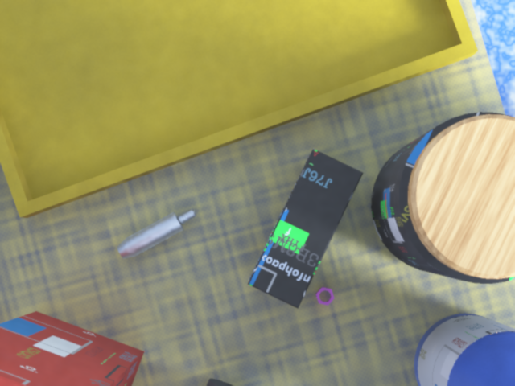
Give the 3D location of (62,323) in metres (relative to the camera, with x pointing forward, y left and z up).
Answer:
(0.599, 0.113, -0.076)

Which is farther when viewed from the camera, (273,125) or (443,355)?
(273,125)

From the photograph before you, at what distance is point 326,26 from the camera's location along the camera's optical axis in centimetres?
61.2

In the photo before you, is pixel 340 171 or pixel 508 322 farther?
pixel 508 322

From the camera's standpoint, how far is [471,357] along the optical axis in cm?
47.9

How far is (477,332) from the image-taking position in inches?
20.29

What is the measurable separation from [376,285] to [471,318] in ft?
0.206

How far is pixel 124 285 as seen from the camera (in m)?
0.610

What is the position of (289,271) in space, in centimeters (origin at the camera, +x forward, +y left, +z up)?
(53.4, -1.6, -4.1)

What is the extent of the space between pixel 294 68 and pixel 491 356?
0.725 ft

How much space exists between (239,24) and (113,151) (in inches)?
4.18

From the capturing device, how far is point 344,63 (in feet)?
2.004

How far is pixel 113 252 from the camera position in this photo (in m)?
0.611

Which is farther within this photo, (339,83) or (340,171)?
(339,83)

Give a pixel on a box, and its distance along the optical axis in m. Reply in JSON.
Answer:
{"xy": [305, 228], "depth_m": 0.534}

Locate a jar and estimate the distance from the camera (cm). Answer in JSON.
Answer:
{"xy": [452, 199], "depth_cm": 45.7}

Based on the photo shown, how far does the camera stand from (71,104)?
0.611 metres

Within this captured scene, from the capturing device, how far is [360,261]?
1.999 feet

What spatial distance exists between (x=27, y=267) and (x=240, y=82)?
16.7 cm
